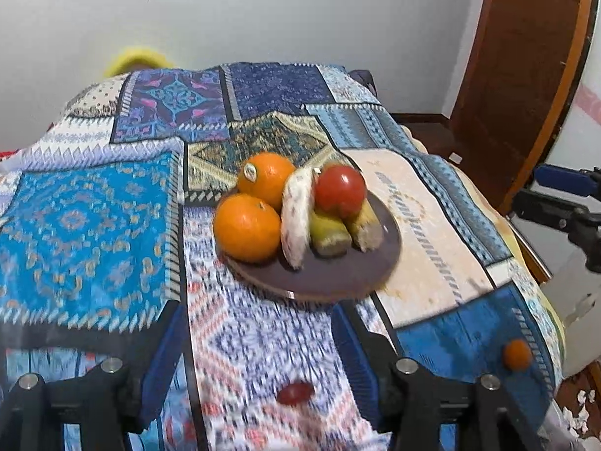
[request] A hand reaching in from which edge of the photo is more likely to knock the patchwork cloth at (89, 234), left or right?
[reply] left
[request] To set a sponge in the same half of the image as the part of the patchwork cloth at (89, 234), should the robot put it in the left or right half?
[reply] left
